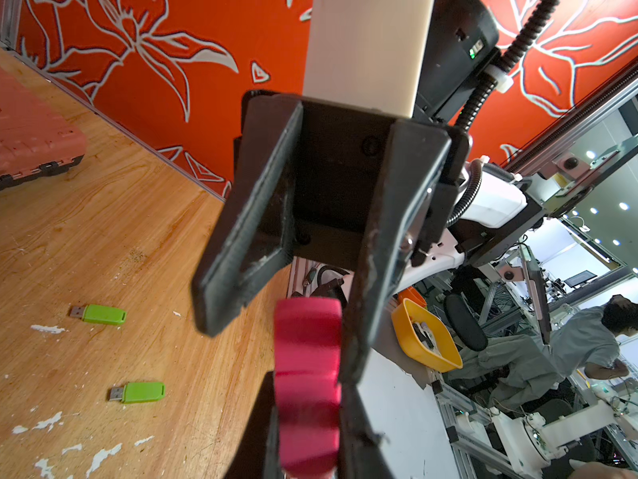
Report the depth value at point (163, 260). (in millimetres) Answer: 437 millimetres.
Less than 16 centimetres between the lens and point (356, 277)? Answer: Yes.
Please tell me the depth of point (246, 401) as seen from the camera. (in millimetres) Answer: 396 millimetres.
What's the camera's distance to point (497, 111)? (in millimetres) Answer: 597 millimetres.
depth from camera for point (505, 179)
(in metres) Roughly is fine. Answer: 0.32 metres.
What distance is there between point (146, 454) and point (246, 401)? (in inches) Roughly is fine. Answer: 5 inches.
